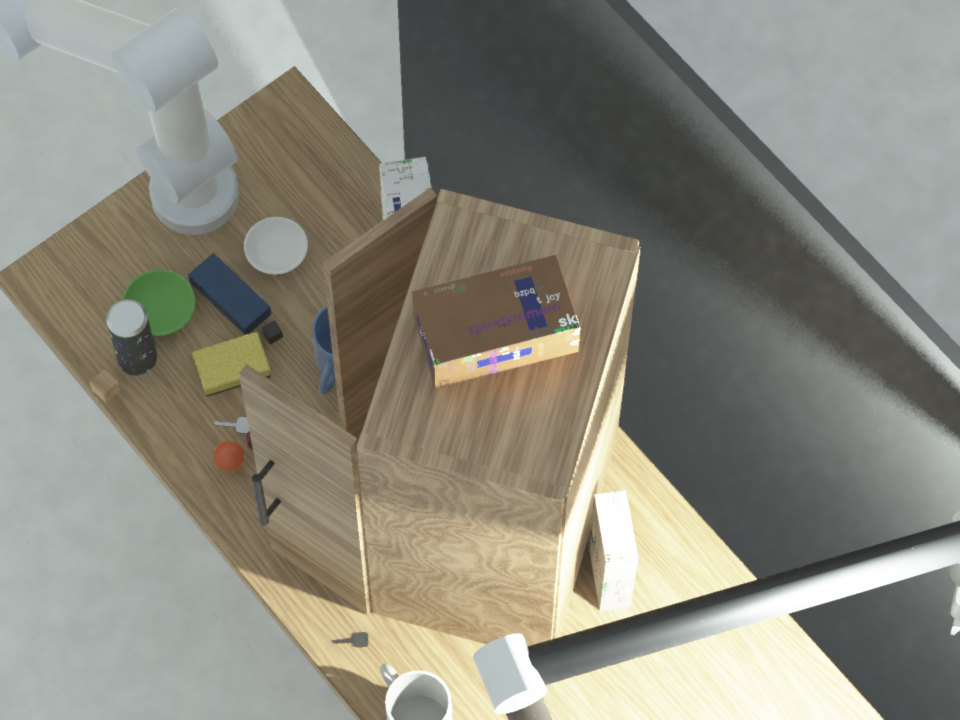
How far from the camera would you say the bowl at (163,299) is? Reply in plain English.
The bowl at (163,299) sits 3.88 metres from the camera.
how far between the spot at (136,468) and the spot at (866,676)
Reply in plain English.
Taking depth into account, the spot at (136,468) and the spot at (866,676) are 1.23 metres apart.
distance camera the block at (105,385)
Reply in plain English.
The camera sees the block at (105,385) at a depth of 3.81 metres.
which of the spot at (866,676) and the mug at (415,696) does the camera see from farther away
Reply in plain English.
From the camera's viewpoint, the farther of the spot at (866,676) and the mug at (415,696) is the spot at (866,676).
depth from camera for the key at (238,425)
Reply in plain English.
From where the picture was taken, the key at (238,425) is about 3.81 metres away.
